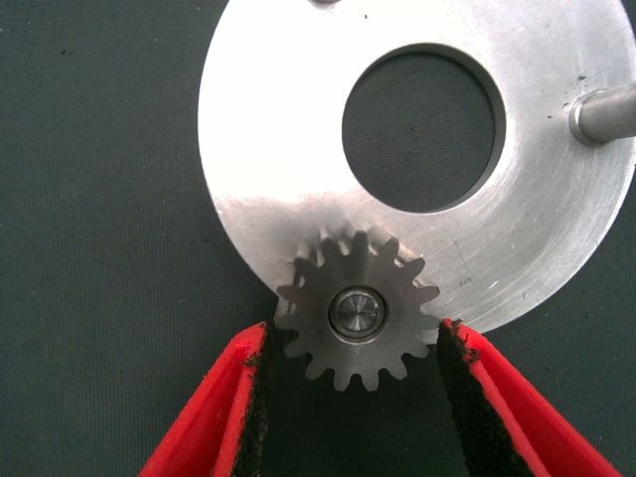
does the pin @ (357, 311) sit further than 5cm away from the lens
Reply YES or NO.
YES.
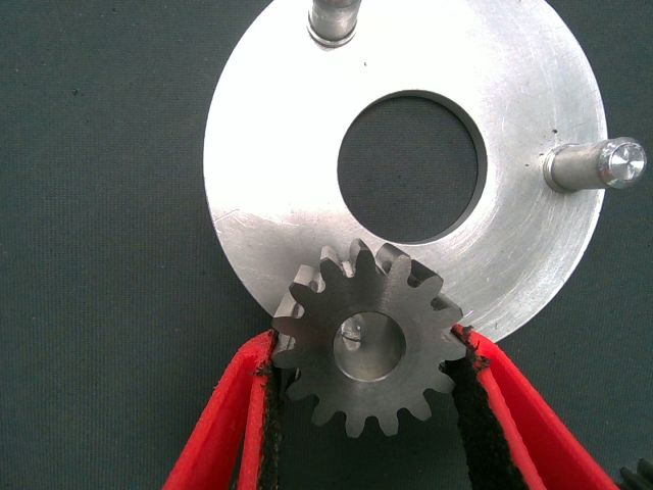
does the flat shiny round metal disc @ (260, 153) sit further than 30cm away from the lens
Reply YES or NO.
NO.
